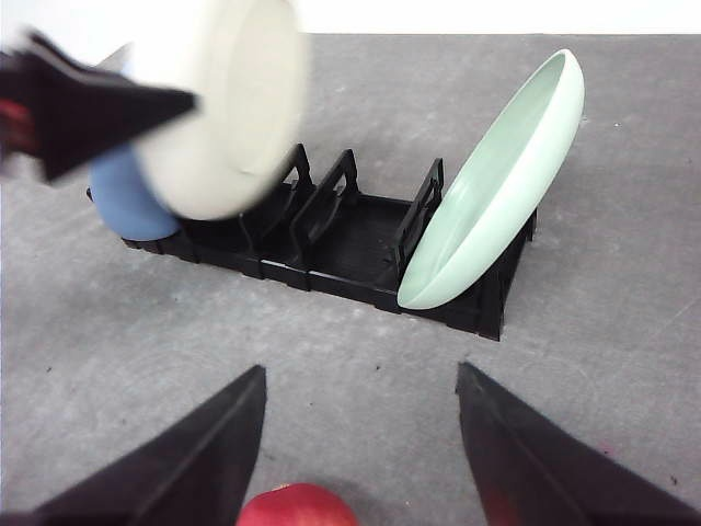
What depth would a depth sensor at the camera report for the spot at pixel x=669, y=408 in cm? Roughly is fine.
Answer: ~31cm
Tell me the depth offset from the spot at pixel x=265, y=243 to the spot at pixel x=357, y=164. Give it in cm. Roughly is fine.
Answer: ~10cm
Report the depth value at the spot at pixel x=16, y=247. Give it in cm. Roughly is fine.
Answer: ~57cm
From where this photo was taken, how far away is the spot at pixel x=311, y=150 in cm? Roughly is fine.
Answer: ~58cm
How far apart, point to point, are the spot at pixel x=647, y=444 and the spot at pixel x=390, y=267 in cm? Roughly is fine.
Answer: ~22cm
